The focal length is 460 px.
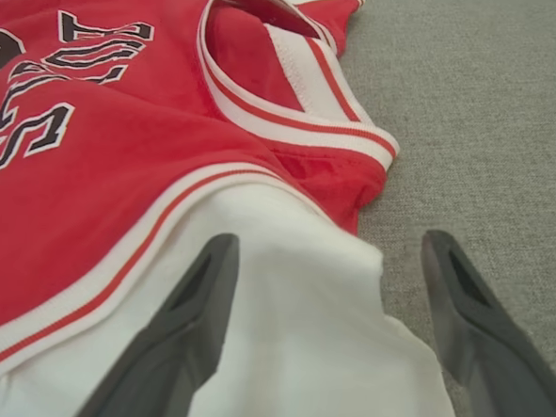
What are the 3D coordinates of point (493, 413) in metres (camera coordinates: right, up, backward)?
(0.032, -0.031, -0.065)

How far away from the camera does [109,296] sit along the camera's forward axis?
6.08 inches

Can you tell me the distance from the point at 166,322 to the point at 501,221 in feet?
0.423

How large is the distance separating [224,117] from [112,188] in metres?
0.059

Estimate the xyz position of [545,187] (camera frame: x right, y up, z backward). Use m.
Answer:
(0.105, 0.008, -0.169)

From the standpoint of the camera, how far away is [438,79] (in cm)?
22.4

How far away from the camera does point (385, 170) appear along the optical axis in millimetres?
174

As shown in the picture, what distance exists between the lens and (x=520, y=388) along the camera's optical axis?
64mm

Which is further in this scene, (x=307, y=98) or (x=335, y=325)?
(x=307, y=98)

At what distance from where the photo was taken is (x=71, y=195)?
0.183m

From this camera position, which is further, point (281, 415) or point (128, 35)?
point (128, 35)

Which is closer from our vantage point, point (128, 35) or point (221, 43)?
point (221, 43)

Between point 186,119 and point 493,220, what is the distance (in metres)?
0.119

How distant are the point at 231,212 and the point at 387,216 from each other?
0.218 feet

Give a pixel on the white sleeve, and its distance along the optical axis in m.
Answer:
[317,387], 0.133 m

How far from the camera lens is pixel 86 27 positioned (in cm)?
29.9

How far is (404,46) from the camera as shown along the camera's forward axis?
0.251m

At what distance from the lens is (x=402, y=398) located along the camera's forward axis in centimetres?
12.7
